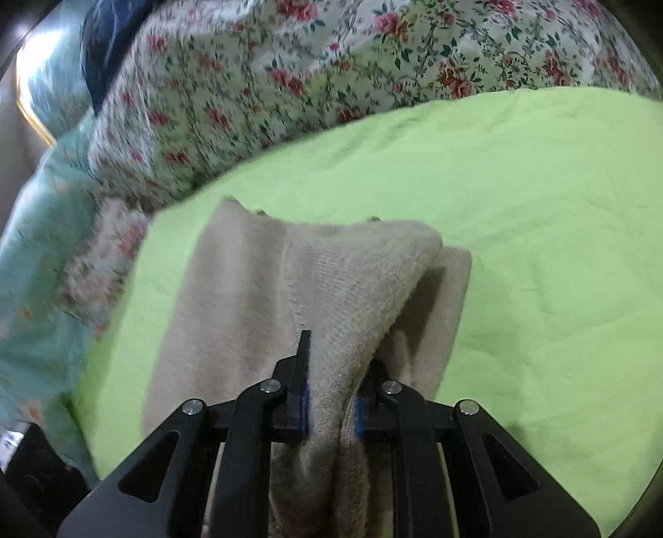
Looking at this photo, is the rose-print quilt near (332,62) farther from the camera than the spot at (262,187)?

no

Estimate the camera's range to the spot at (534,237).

4.9 inches

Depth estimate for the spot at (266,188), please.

12.4 inches

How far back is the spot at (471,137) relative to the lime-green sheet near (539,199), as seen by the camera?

2.1 inches

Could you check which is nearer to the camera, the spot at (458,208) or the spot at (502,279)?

the spot at (502,279)

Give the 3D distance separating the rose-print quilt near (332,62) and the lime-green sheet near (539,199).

9.9 inches

